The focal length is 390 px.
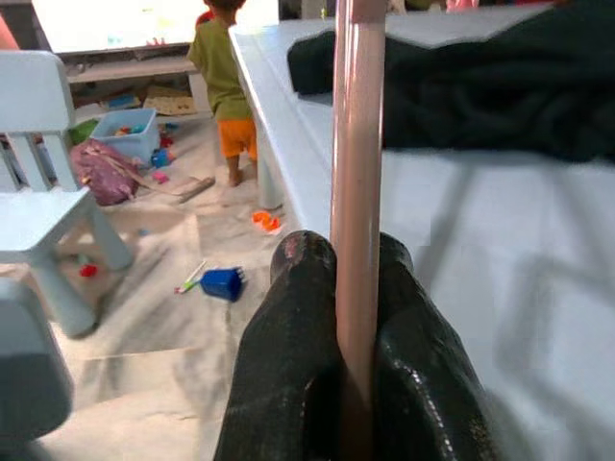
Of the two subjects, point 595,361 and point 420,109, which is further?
point 420,109

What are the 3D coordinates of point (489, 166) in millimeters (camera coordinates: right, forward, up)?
(113, 245, 40)

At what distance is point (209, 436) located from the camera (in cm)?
82.8

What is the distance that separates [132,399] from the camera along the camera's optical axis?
88.2 centimetres

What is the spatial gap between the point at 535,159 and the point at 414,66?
0.326 feet

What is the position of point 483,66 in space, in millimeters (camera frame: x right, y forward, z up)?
(108, 241, 102)

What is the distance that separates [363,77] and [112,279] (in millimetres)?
1224

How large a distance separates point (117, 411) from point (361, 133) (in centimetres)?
99.4

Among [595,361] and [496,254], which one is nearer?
[595,361]

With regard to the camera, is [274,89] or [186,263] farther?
[186,263]

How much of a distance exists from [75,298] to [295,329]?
1.10 metres

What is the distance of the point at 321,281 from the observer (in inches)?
2.74

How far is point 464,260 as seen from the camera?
0.17 metres

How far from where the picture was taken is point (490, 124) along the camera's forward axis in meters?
0.24

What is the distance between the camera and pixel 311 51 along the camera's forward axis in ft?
1.06

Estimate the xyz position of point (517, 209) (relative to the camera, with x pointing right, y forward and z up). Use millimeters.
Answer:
(110, 207, 11)

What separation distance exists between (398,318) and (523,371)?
0.304 feet

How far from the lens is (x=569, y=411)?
117mm

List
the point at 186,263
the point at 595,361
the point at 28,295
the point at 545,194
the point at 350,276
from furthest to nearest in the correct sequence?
the point at 186,263, the point at 28,295, the point at 545,194, the point at 595,361, the point at 350,276

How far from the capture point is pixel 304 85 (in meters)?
0.35

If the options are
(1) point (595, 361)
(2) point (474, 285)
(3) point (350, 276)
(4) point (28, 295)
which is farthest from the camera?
(4) point (28, 295)

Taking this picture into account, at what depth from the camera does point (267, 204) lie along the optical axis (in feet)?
4.51

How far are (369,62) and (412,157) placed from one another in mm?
187
